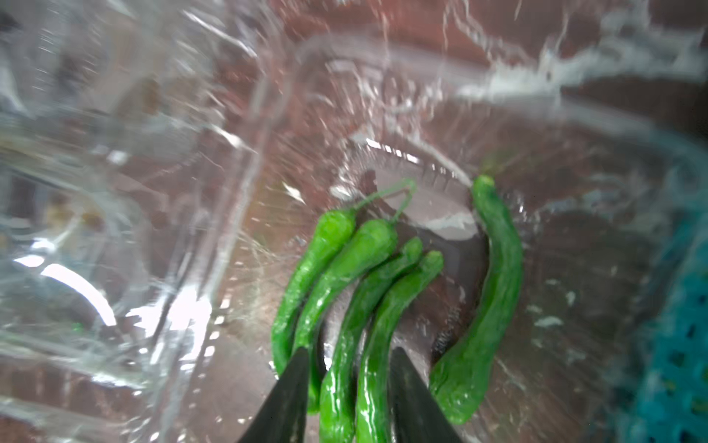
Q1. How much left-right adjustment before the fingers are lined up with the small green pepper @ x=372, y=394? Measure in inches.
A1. Right by 0.4 in.

